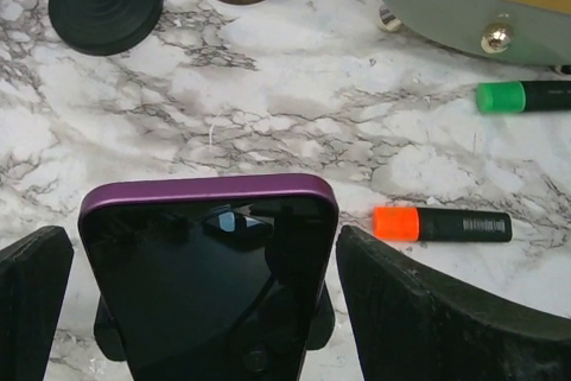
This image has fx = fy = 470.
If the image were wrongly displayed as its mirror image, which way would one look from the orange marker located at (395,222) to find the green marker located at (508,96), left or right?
left
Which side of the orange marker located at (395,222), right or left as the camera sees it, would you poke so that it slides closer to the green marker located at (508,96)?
left
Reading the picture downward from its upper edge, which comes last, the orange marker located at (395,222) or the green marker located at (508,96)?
the orange marker
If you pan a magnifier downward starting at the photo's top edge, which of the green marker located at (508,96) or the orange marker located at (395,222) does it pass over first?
the green marker
